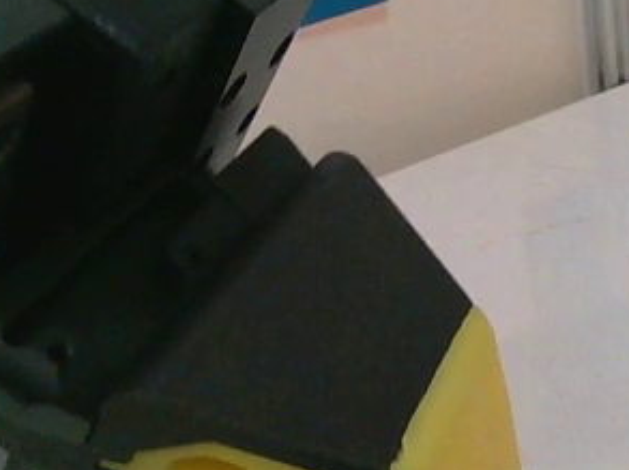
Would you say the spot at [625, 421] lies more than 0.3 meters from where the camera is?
yep
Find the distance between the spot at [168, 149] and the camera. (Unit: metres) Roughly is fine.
0.12 meters
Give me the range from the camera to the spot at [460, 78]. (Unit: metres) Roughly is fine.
0.82 meters
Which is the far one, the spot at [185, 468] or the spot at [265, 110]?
the spot at [265, 110]
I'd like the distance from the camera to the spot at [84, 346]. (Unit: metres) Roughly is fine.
0.11 meters
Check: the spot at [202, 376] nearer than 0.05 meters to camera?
nope
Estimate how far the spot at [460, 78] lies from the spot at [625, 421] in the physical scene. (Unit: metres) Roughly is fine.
0.50 meters
